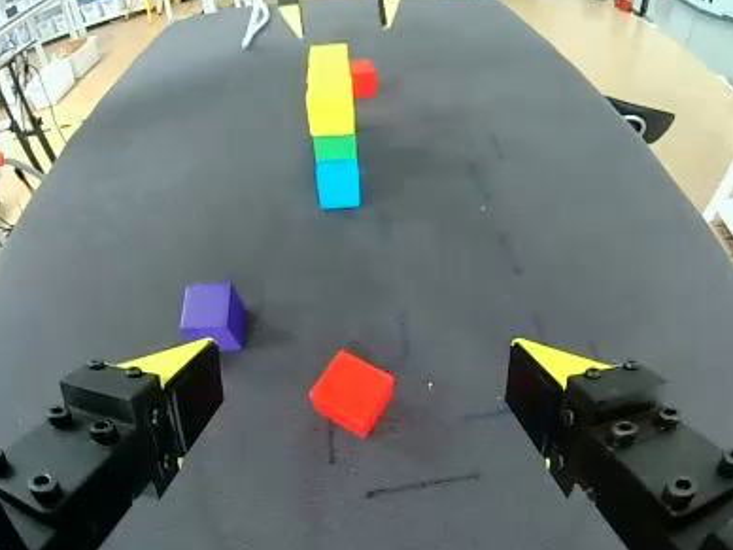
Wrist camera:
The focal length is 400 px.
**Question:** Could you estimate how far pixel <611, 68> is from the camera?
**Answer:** roughly 2.023 m

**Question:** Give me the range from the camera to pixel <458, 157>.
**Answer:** roughly 0.327 m

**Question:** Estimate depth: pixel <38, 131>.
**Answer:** roughly 1.106 m

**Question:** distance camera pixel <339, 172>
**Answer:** roughly 0.277 m

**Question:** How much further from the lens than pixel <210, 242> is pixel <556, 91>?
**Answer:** roughly 0.115 m

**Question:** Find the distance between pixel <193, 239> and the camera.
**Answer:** roughly 0.285 m

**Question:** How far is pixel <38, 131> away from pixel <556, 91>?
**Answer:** roughly 1.714 m

